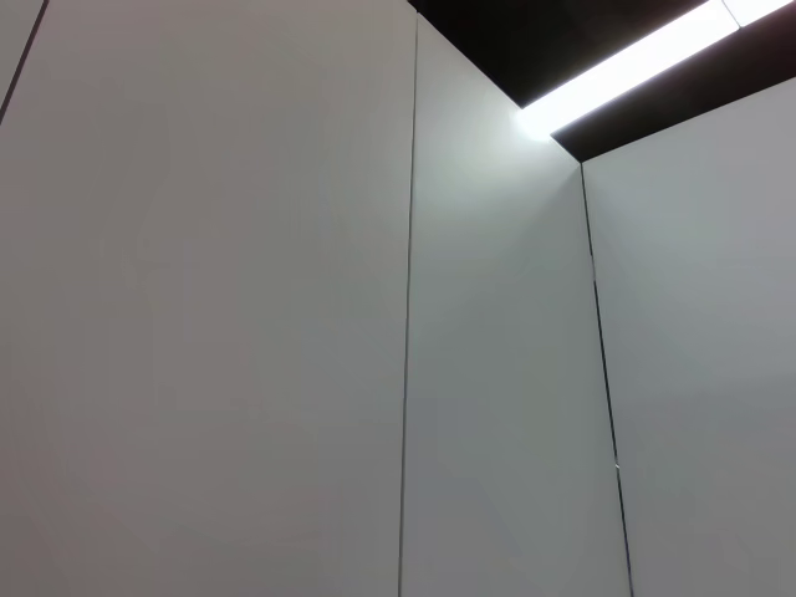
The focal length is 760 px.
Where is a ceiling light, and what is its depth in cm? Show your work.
Location: (622, 69)
Edges: (618, 54), (636, 85)
Size in the image = sqrt((636 - 618)**2 + (85 - 54)**2) = 36 px
Actual size ~ 12.3 cm
Depth = focal length * actual size / size in the image = 760 * 12.3 / 36 = 259.7 cm
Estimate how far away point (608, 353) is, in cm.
106.3
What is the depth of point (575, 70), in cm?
314.7
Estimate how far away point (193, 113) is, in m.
0.597
